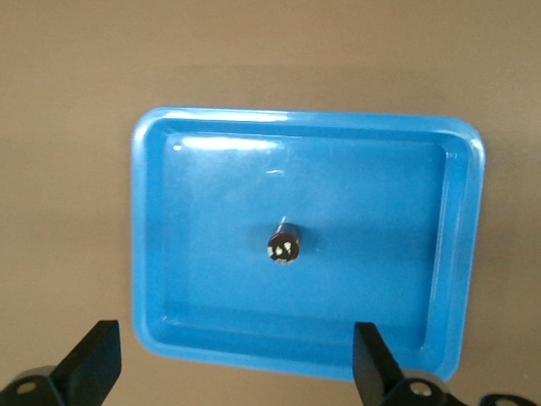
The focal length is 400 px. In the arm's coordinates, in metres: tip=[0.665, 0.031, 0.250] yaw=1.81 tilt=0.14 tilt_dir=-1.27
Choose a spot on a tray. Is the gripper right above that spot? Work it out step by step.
Tray: at (151, 251)
Spot straight below the gripper: (281, 240)
Gap right in the image ≈ -0.142 m
Gap up in the image ≈ -0.021 m
Image right, in the arm's axes = (cos(yaw), sin(yaw)) = (cos(1.81), sin(1.81)) = (-0.237, 0.972)
Image up, in the arm's axes = (-sin(yaw), cos(yaw)) = (-0.972, -0.237)
Move = gap right · image right + gap up · image up = -0.142 · (-0.237, 0.972) + (-0.021) · (-0.972, -0.237) = (0.054, -0.133) m
New position = tip + move = (0.665, 0.031) + (0.054, -0.133) = (0.719, -0.102) m
Length of the move = √(0.054² + (-0.133)²) = 0.144 m
Lined up (within 0.02 m)? 0.144 ≥ 0.02, so no
